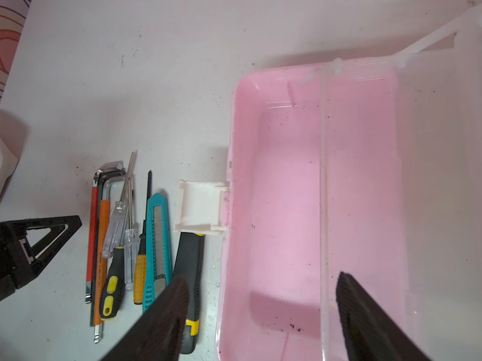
To set a sponge in the same half of the image as the teal knife near (157, 247), should the robot put it in the left or right half?
Answer: left
As a diptych made by cutting this image in two, which panel shows the teal knife near (157, 247), right or left?
Answer: left
